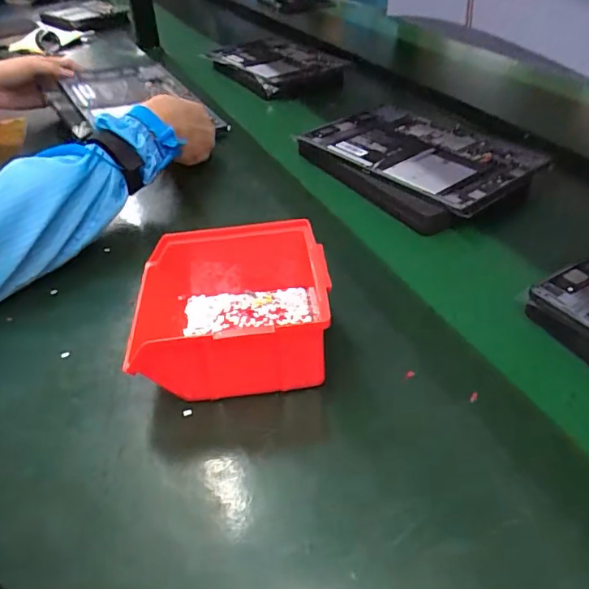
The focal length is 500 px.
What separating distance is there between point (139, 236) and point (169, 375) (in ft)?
0.82

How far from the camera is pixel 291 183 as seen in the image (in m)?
0.58

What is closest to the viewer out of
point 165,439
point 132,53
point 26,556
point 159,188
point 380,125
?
point 26,556

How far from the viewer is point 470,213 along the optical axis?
0.49 m

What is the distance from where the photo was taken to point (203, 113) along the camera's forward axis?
0.58m

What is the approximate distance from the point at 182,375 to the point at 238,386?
0.123 ft

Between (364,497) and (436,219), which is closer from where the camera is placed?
(364,497)

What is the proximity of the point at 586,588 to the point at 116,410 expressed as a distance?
0.29m

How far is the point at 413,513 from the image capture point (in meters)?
0.28

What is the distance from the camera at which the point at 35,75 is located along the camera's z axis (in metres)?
0.72

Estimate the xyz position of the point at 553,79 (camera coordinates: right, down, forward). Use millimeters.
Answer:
(514, -427, 992)

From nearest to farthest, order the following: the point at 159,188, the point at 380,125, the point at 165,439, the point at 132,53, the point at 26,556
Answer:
the point at 26,556, the point at 165,439, the point at 159,188, the point at 380,125, the point at 132,53

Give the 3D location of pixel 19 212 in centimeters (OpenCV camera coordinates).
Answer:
(-23.4, -7.0, 42.6)

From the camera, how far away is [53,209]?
43.9 centimetres

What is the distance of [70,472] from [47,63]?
65.2cm

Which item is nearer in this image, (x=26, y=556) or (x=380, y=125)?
(x=26, y=556)

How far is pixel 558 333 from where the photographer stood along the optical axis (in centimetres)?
38.3

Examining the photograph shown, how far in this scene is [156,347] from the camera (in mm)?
303

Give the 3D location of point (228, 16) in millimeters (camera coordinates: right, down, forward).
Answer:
(-189, -795, 1431)

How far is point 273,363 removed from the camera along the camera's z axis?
0.32 meters

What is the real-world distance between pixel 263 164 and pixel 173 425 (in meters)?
0.40

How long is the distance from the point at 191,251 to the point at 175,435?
0.14m

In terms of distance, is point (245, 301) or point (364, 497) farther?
point (245, 301)
